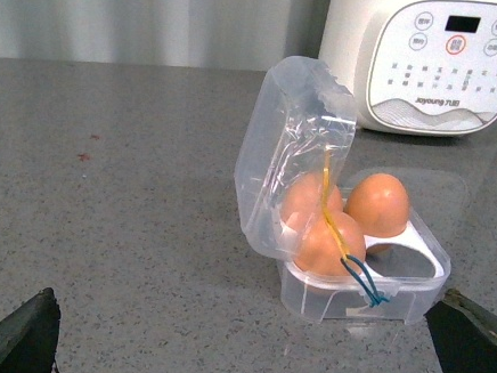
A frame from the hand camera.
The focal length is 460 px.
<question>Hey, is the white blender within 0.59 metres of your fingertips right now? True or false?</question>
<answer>true</answer>
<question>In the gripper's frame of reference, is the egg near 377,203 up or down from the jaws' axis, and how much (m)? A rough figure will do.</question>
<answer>down 0.07 metres</answer>
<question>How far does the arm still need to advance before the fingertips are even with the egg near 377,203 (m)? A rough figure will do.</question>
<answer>0.18 metres</answer>
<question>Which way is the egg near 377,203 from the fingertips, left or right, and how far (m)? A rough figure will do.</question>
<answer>right 0.10 metres</answer>
